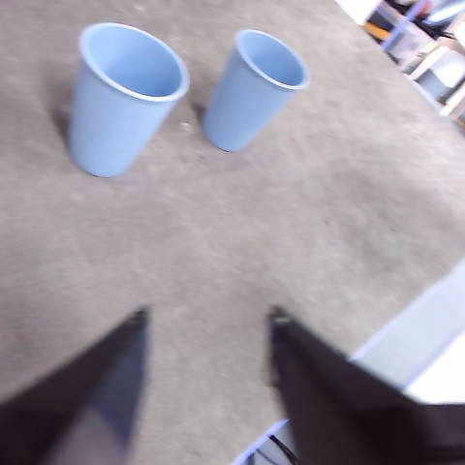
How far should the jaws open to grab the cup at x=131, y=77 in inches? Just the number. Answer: 3.0
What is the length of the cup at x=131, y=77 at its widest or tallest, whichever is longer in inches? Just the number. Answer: 4.7
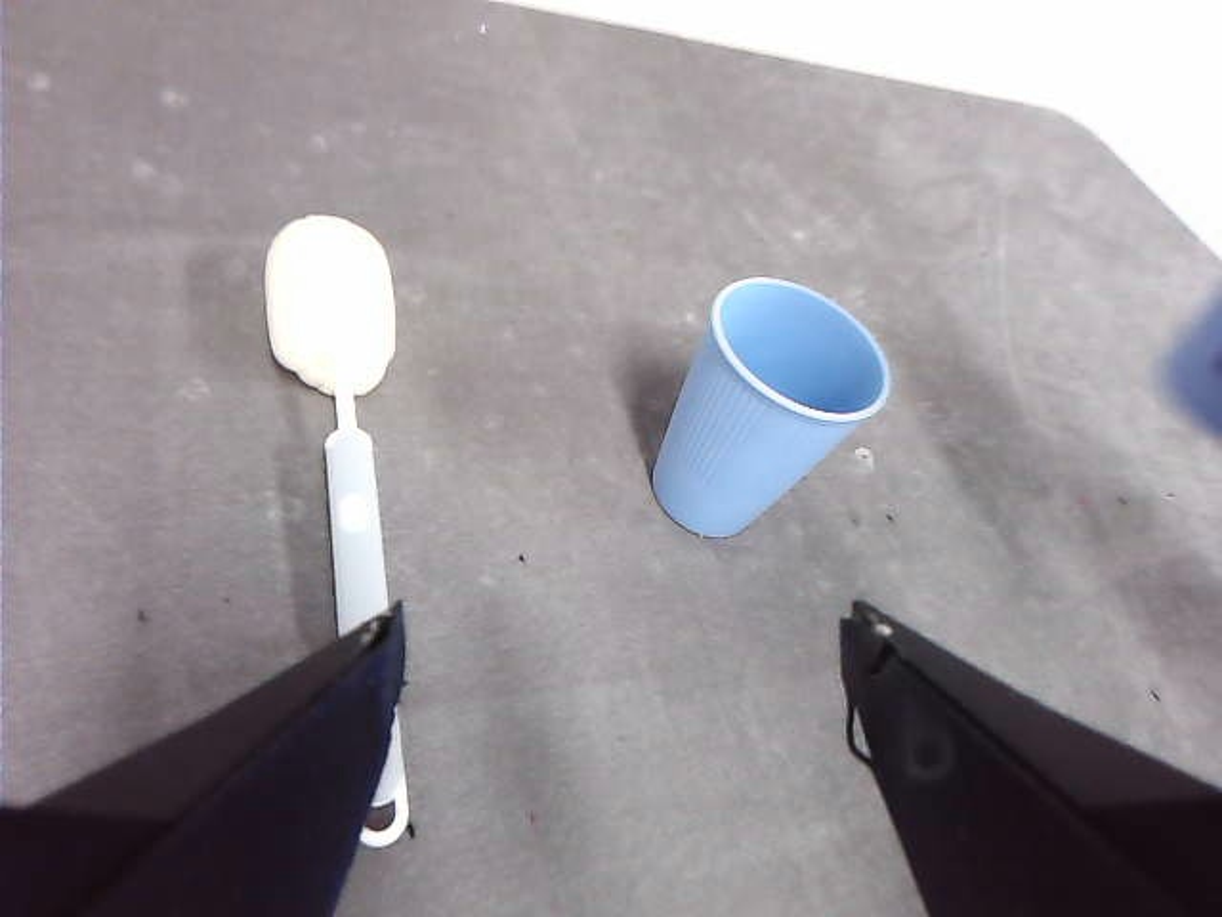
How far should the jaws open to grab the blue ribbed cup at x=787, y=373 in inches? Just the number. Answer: 2.7
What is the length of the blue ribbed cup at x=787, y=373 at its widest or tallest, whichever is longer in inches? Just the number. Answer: 4.7
